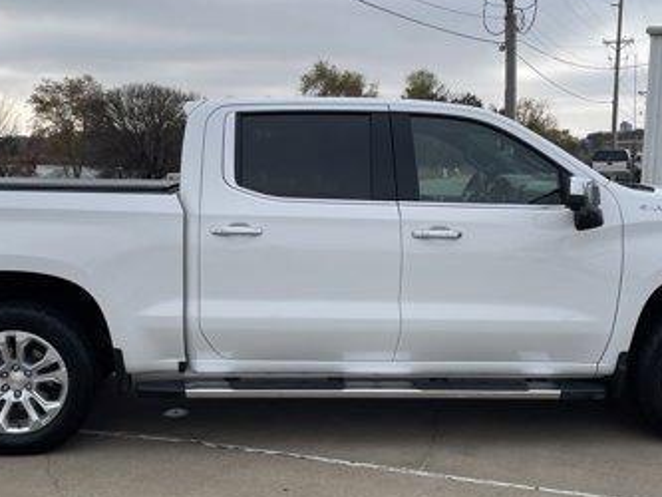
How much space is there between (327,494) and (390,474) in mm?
440

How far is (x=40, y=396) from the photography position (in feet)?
17.2

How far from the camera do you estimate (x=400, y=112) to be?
551cm

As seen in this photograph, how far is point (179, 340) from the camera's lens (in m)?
5.26

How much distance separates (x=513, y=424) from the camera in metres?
5.94

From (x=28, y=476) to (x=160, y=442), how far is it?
83cm

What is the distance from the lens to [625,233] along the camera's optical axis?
17.7ft

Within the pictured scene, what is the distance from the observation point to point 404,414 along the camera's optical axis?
6.16 meters

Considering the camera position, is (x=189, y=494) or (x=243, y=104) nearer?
(x=189, y=494)

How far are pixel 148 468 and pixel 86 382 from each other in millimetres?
580

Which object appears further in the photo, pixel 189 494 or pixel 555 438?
pixel 555 438

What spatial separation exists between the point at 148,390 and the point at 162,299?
0.51 m

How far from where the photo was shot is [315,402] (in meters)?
6.46

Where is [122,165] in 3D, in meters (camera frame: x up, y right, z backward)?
(6.32, -16.07, -74.60)

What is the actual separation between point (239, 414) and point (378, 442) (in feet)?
3.49

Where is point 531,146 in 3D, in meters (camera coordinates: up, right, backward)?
(0.57, 1.12, -5.44)

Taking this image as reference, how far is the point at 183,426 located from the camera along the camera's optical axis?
19.4 ft

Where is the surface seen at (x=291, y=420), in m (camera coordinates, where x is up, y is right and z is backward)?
(-1.08, -0.25, -6.01)

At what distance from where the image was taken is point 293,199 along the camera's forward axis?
17.4ft

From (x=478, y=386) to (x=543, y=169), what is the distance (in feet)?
4.14
